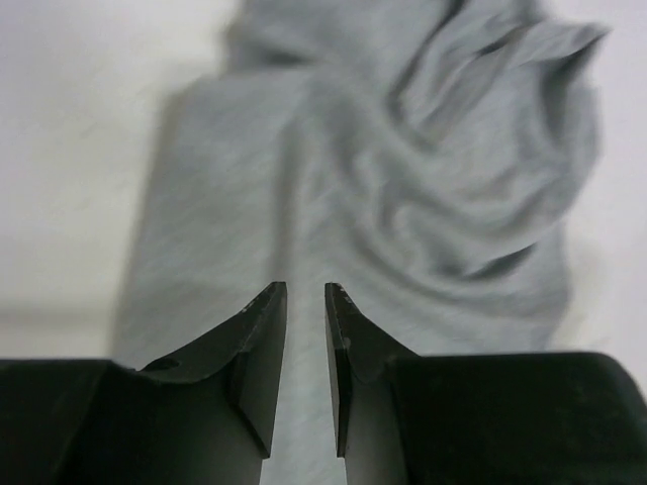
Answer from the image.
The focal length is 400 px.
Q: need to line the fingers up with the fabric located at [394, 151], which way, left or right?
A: right
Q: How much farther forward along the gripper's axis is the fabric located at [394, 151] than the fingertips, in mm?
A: 112
